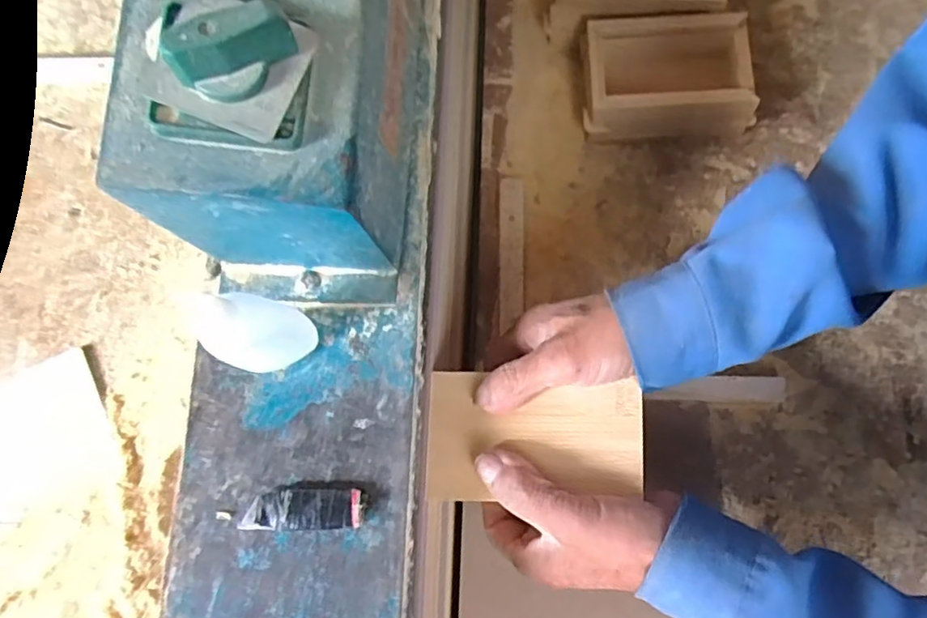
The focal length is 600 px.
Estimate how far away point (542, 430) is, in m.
0.352
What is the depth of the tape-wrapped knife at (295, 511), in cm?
31.9
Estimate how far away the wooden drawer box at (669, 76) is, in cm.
49.1
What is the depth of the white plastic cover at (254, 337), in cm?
29.7
